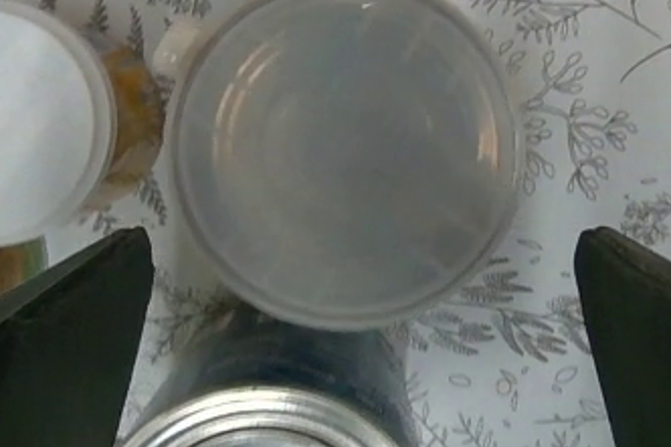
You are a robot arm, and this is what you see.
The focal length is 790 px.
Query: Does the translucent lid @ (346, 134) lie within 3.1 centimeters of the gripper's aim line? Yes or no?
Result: Yes.
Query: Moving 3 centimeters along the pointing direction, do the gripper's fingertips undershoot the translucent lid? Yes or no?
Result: No.
